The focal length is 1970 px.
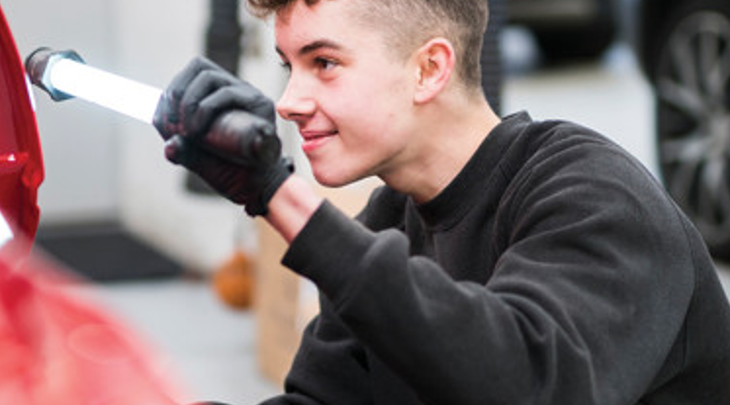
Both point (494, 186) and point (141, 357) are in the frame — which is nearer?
point (141, 357)

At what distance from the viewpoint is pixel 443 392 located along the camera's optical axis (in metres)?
1.82

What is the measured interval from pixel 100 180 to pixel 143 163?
30cm

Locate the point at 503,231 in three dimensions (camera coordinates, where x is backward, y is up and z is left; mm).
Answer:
(-2105, -31, -147)

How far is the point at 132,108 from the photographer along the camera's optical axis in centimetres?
179

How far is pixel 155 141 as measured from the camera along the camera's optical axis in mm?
5698

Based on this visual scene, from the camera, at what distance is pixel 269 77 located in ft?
16.1

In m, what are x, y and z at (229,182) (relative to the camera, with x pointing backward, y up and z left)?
(-1.82, 0.02, 0.12)

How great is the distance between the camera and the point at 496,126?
2200 mm

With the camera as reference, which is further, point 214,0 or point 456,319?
point 214,0

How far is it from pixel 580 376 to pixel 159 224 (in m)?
4.13

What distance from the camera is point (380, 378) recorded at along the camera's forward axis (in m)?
2.24

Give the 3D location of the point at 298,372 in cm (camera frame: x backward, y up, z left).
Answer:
(-234, -20, 8)

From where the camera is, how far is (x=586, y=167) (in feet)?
6.62

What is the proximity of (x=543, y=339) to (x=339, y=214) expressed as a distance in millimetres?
222

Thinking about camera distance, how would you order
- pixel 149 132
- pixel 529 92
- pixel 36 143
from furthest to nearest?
pixel 529 92 → pixel 149 132 → pixel 36 143

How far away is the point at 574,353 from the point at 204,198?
3.69 m

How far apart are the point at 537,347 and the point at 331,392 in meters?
0.52

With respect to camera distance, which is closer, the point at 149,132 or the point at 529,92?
the point at 149,132

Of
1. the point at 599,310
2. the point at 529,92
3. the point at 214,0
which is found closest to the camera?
the point at 599,310

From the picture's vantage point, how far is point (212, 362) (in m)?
4.63

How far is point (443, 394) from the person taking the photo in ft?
5.98

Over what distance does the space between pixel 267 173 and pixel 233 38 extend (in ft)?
9.63
